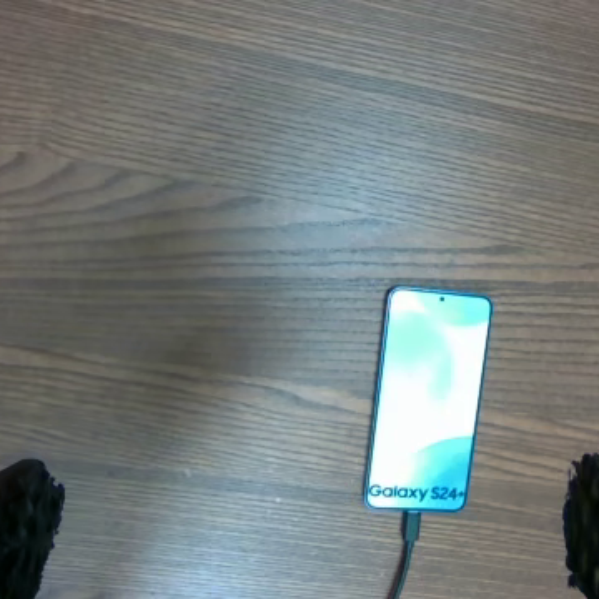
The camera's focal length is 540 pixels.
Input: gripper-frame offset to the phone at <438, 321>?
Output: right by 8.2 cm, down by 10.5 cm, forward by 25.8 cm
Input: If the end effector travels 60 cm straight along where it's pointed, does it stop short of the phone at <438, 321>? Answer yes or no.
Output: no
